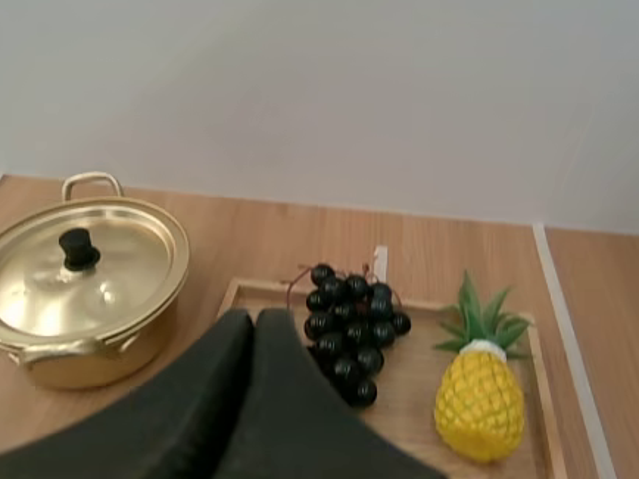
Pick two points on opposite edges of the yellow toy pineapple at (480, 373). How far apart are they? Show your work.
Real span ≈ 11.3 cm
Opposite edges: (476, 460), (484, 307)
Apparent span = √((484 - 476)² + (460 - 307)²) = 153 px
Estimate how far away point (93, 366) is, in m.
0.406
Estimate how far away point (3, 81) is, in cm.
59.7
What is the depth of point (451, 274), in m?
0.544
